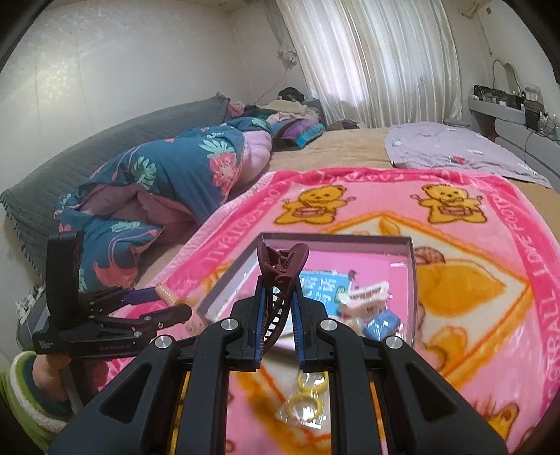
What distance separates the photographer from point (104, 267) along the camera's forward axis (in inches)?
17.61

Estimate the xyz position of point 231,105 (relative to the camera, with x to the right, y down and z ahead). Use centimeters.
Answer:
(-47.7, -127.9, 190.5)

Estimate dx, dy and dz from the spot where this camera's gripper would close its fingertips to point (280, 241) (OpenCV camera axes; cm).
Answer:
(0.5, -1.3, 31.9)

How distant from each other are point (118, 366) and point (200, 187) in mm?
511

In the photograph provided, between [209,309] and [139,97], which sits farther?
[139,97]

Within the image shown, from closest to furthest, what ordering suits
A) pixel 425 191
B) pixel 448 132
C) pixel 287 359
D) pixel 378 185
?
pixel 287 359, pixel 425 191, pixel 378 185, pixel 448 132

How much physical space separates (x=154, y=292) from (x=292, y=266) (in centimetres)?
20.1

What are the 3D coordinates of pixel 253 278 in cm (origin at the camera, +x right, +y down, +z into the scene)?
(-4.6, 9.1, 39.5)

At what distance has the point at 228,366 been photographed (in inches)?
2.41

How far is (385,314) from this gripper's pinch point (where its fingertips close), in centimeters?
17.9

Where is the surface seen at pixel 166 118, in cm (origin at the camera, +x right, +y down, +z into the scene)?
(-88.6, -89.6, 138.2)

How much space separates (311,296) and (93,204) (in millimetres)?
762

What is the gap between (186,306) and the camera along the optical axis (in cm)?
19.3

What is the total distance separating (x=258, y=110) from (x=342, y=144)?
1250 mm

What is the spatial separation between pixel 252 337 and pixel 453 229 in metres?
0.46

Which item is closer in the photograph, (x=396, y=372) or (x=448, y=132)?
(x=396, y=372)

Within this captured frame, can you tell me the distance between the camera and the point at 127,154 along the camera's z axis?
1.641ft

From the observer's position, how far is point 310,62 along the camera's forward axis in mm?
2044

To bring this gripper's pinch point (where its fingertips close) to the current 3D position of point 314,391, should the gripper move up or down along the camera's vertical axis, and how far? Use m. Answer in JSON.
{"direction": "down", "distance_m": 0.137}

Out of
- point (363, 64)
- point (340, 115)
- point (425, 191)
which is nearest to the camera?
point (425, 191)

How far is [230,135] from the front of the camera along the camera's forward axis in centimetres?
74.1

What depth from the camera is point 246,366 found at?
0.200ft

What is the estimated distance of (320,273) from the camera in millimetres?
358

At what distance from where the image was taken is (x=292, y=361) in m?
0.24

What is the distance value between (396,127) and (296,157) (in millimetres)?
821

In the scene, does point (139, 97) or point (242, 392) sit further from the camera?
point (139, 97)

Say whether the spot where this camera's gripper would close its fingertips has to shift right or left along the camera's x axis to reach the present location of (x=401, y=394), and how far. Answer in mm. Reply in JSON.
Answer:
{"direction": "right", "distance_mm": 35}
